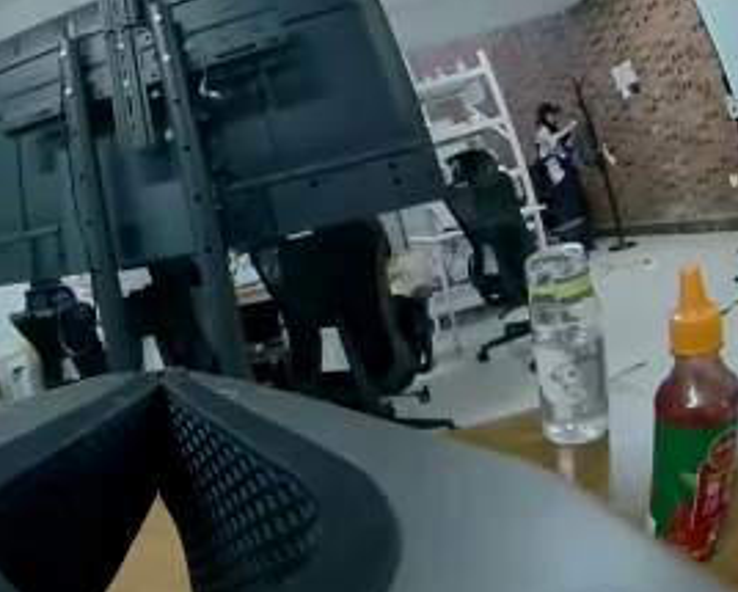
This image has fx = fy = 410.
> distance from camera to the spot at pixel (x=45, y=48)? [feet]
2.3 ft
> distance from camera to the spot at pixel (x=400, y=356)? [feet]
5.7 ft
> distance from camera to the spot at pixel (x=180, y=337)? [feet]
6.5 ft
